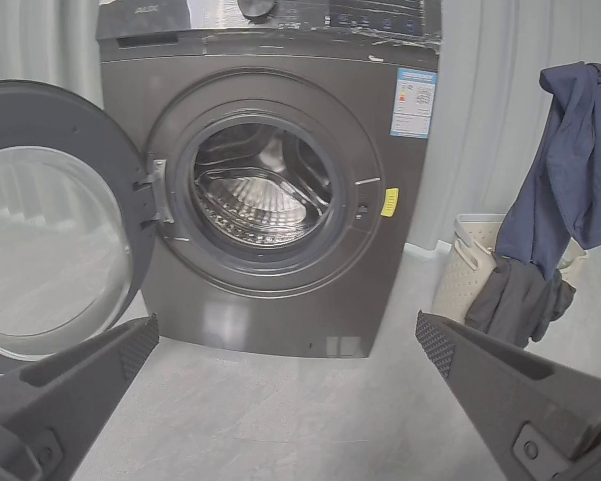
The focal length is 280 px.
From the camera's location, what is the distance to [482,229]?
790mm

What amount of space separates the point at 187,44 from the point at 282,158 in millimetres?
436

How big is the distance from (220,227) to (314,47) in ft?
1.405

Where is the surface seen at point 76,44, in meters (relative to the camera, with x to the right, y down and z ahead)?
(-0.860, -0.702, 0.676)

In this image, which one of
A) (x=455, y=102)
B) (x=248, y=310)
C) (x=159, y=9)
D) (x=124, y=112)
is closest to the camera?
(x=159, y=9)

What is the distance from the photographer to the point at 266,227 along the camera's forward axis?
77.8 centimetres

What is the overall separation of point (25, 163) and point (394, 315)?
3.259 ft

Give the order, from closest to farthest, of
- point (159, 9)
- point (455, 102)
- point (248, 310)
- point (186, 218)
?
1. point (159, 9)
2. point (186, 218)
3. point (248, 310)
4. point (455, 102)

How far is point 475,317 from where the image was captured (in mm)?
624

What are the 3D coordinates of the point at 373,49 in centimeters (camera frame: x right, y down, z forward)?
(11.7, -28.1, 34.4)

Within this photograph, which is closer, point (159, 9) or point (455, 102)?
point (159, 9)

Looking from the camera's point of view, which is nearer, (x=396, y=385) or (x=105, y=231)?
(x=105, y=231)

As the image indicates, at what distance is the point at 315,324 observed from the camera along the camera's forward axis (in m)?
0.662

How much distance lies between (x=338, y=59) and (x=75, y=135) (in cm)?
40.6

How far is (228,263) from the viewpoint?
0.575 m

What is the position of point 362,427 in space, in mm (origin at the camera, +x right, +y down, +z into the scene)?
(146, 441, 599)

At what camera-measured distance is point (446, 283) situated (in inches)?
31.68

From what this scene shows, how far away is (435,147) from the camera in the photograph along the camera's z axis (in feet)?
3.265

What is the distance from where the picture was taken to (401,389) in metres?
0.684

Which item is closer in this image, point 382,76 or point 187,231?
point 382,76

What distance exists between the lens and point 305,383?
69.1 cm

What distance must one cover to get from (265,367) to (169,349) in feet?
0.882

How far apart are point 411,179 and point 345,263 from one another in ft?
0.686
